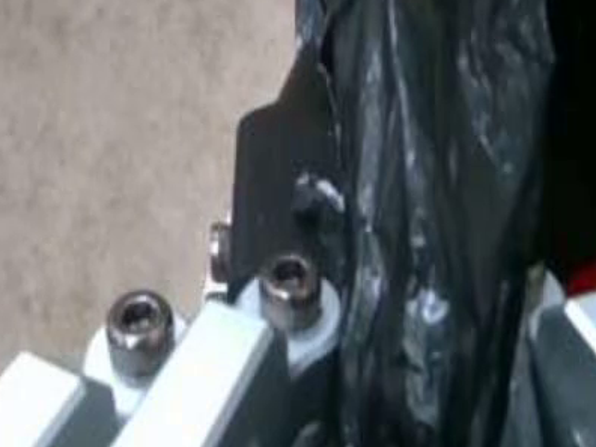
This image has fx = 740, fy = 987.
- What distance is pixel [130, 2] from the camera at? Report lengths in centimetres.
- Around 69.5 cm.
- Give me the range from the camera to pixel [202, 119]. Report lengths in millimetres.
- Somewhere near 612 mm.
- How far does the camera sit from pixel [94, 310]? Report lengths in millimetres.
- About 539 mm.
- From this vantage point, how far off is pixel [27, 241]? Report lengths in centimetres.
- 57.5 cm, roughly.
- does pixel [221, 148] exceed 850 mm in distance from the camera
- No.
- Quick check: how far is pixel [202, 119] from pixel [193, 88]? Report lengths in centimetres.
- ~3.1 cm
